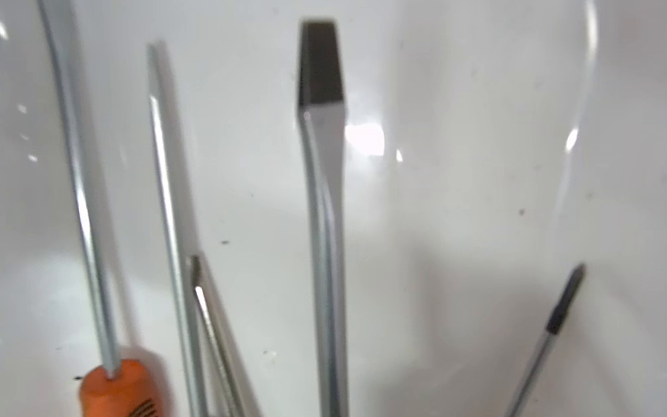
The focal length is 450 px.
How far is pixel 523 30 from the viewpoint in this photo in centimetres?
8.3

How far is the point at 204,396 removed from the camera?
0.12m

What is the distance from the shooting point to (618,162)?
0.272ft

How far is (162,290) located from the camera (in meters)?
0.12

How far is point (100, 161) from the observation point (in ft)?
0.36

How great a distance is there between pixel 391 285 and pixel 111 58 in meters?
0.08

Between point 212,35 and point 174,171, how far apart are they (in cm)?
3.0

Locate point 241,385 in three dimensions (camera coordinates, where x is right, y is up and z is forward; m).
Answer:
(-0.026, -0.047, 0.121)

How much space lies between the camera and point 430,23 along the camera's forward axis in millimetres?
86

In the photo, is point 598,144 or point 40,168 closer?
point 598,144

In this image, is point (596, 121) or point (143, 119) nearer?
point (596, 121)

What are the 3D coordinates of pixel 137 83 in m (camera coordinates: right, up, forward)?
(-0.043, 0.025, 0.102)

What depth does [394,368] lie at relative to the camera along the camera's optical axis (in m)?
0.11

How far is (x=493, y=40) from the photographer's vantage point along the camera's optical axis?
8.5cm

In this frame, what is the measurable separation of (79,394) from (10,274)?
0.04 meters

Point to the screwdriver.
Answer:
[324, 283]

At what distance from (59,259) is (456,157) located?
0.335 ft
